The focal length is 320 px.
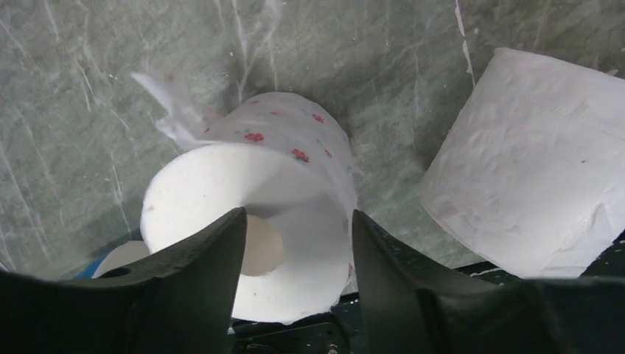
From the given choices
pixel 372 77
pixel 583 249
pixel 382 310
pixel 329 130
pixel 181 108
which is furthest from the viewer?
pixel 181 108

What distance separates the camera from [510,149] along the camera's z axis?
0.522 ft

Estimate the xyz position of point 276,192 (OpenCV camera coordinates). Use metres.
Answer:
(-0.016, 0.006, 0.145)

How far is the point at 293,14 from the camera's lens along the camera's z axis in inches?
8.64

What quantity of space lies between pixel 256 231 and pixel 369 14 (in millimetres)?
165

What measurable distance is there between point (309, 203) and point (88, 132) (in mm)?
236

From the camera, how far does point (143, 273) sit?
2.91 inches

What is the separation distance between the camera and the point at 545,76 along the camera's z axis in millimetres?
148

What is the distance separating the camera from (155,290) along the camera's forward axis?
0.062 metres

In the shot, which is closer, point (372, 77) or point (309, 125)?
point (309, 125)

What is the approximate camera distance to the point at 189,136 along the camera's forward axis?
0.872ft

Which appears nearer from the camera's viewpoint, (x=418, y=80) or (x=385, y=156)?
(x=418, y=80)

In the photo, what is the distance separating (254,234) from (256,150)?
0.041 m

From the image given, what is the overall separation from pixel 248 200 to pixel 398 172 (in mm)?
151

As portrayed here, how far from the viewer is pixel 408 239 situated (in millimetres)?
287

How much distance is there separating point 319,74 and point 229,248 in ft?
0.529

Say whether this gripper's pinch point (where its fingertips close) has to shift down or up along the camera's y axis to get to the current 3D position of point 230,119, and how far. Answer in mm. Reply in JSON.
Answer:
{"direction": "up", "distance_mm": 48}

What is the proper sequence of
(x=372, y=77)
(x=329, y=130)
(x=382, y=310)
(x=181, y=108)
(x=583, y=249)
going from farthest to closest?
(x=181, y=108), (x=372, y=77), (x=329, y=130), (x=583, y=249), (x=382, y=310)

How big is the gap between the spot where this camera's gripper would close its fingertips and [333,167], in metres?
0.032

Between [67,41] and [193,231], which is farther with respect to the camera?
[67,41]

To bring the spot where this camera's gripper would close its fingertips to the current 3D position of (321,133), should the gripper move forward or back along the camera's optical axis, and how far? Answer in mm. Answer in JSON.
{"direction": "forward", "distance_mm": 38}

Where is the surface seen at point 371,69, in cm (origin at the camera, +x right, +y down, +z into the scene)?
(4.3, -7.9, 23.0)

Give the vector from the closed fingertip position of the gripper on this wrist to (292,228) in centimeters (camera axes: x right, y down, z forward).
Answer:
(-0.3, 0.6, 0.3)

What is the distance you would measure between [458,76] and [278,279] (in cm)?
18.5

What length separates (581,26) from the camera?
20.6 cm

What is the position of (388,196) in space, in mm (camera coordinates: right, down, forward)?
(65, 15, 271)

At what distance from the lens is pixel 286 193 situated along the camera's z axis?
5.71 inches
